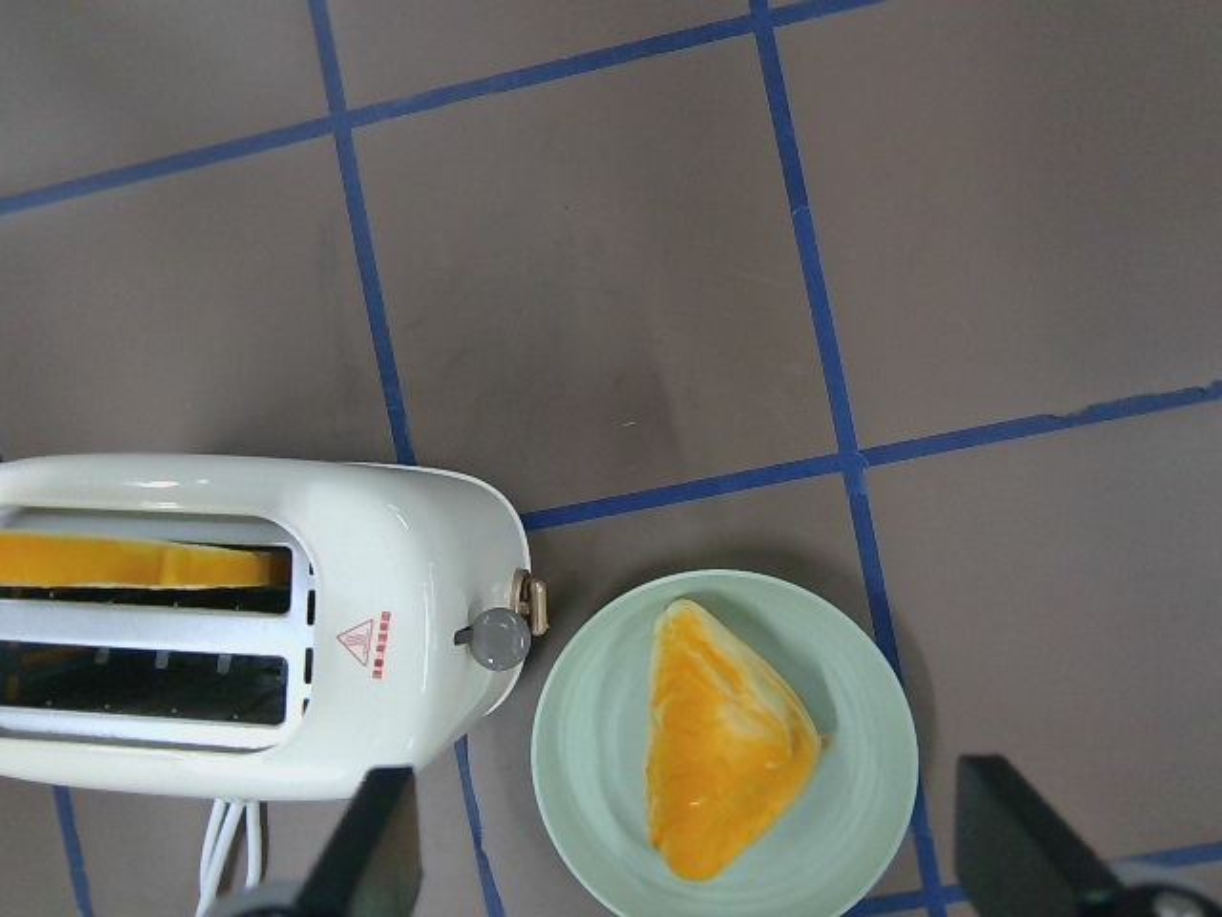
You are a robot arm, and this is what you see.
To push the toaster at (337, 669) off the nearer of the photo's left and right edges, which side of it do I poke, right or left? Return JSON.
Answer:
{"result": "right"}
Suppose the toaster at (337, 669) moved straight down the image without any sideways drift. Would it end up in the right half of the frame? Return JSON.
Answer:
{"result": "no"}
